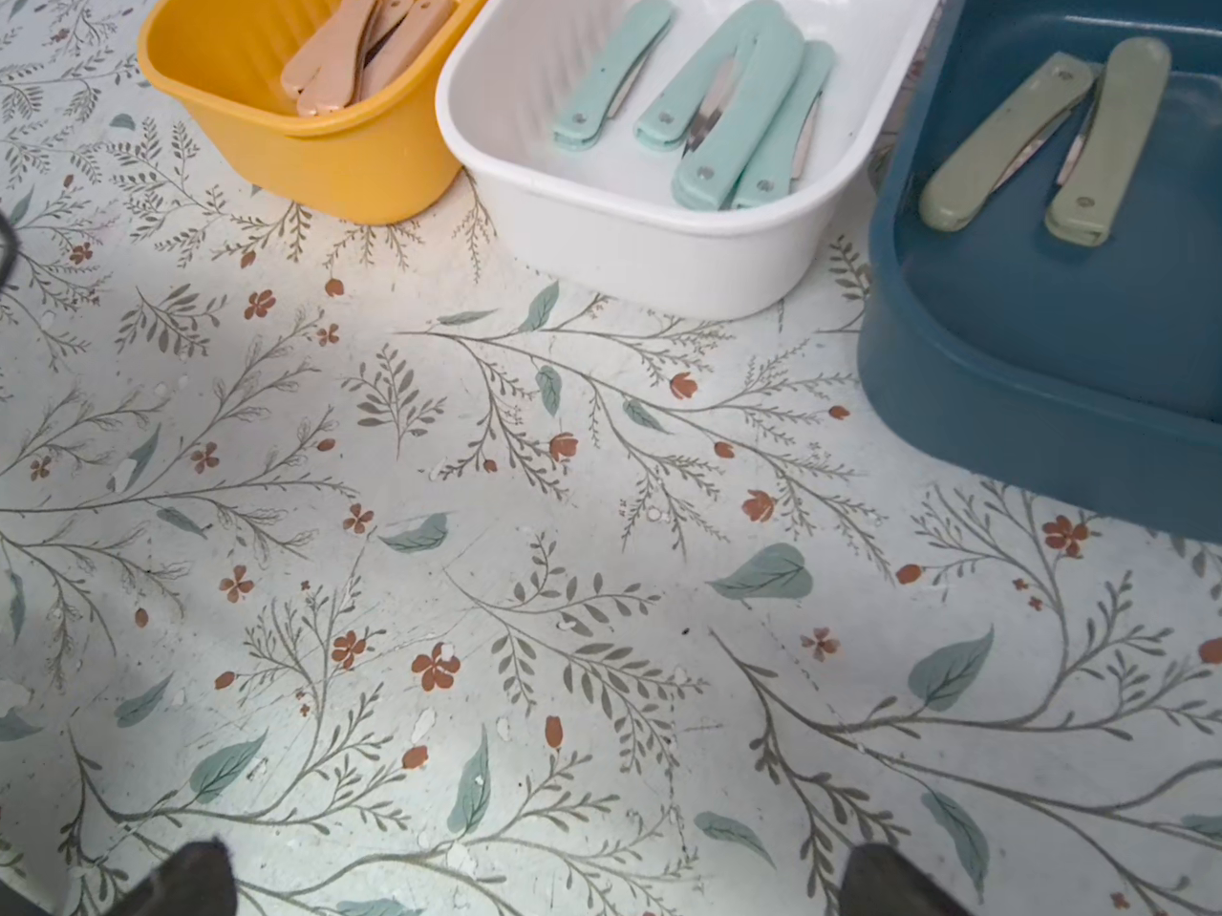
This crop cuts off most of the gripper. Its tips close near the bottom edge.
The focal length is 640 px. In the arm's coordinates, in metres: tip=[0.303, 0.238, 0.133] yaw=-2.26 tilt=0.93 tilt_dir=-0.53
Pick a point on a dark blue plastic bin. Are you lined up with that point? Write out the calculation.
Dark blue plastic bin: at (1211, 376)
Going straight down, the gripper lands at: (616, 867)
Error right in the picture ≈ 0.214 m
Error up in the picture ≈ 0.146 m
Picture right, in the arm's axes = (cos(yaw), sin(yaw)) = (cos(-2.26), sin(-2.26)) = (-0.636, -0.772)
Picture up, in the arm's axes = (-sin(yaw), cos(yaw)) = (0.772, -0.636)
Move = error right × picture right + error up × picture up = 0.214 × (-0.636, -0.772) + 0.146 × (0.772, -0.636) = (-0.023, -0.258) m
Target = tip + move = (0.303, 0.238) + (-0.023, -0.258) = (0.280, -0.020) m
Length of the move = √((-0.023)² + (-0.258)²) = 0.259 m
Lined up (within 0.02 m)? 0.259 ≥ 0.02, so no
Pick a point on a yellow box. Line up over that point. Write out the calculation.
Yellow box: at (364, 161)
Going straight down, the gripper lands at: (616, 867)
Error right in the picture ≈ -0.095 m
Error up in the picture ≈ 0.256 m
Picture right, in the arm's axes = (cos(yaw), sin(yaw)) = (cos(-2.26), sin(-2.26)) = (-0.636, -0.772)
Picture up, in the arm's axes = (-sin(yaw), cos(yaw)) = (0.772, -0.636)
Move = error right × picture right + error up × picture up = -0.095 × (-0.636, -0.772) + 0.256 × (0.772, -0.636) = (0.258, -0.089) m
Target = tip + move = (0.303, 0.238) + (0.258, -0.089) = (0.561, 0.149) m
Length of the move = √(0.258² + (-0.089)²) = 0.273 m
Lined up before moving (within 0.02 m)? 0.273 ≥ 0.02, so no
